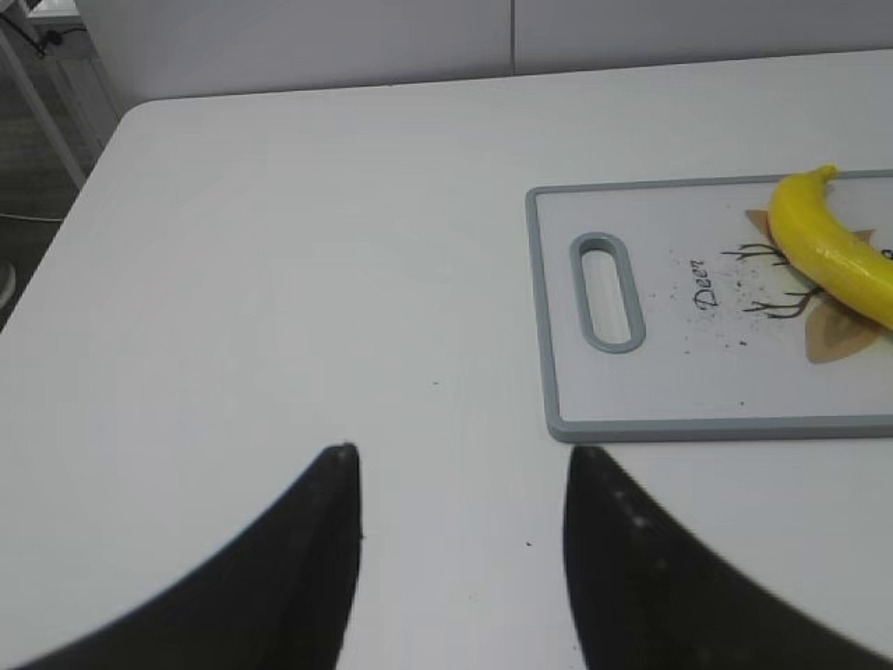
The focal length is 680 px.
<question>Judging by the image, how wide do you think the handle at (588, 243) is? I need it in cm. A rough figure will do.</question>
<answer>4 centimetres</answer>
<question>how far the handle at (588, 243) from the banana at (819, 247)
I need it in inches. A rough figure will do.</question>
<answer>6 inches</answer>
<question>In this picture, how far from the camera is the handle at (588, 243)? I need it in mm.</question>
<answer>498 millimetres</answer>
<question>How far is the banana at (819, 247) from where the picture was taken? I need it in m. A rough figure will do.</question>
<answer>0.44 metres</answer>
